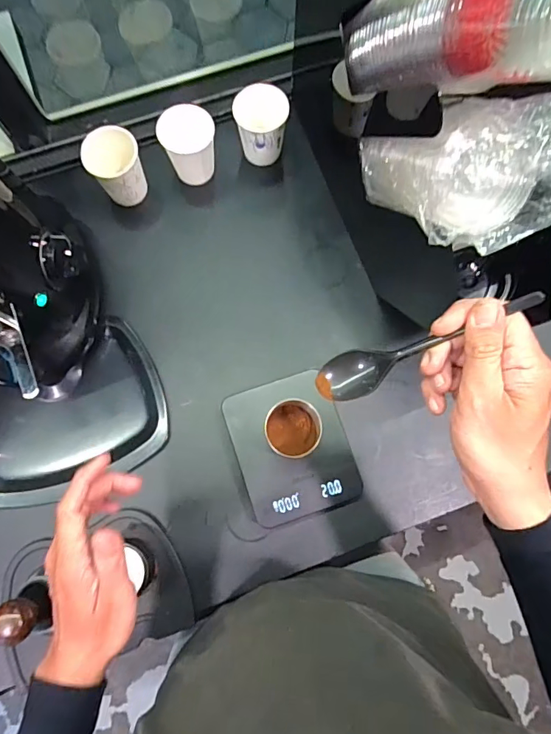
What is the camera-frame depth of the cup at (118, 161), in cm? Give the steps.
Opposite edges: (117, 125), (117, 204)
Actual size parallel to the image plane ≈ 10.3 cm
Size in pixels = 204 − 125 = 79 px
Focal length ≈ 450 px
Distance from the camera = focal length × actual size / size in pixels = 450 × 10.3 / 79 = 58.7 cm
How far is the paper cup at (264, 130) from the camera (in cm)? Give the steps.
Opposite edges: (260, 82), (260, 167)
Actual size parallel to the image plane ≈ 11.3 cm
Size in pixels = 167 − 82 = 85 px
Distance from the camera = focal length × actual size / size in pixels = 450 × 11.3 / 85 = 59.8 cm
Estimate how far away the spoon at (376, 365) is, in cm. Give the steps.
Opposite edges: (316, 375), (542, 303)
Actual size parallel to the image plane ≈ 15.8 cm
Size in pixels = √((542 − 316)² + (375 − 303)²) = 237 px
Distance from the camera = focal length × actual size / size in pixels = 450 × 15.8 / 237 = 30.0 cm
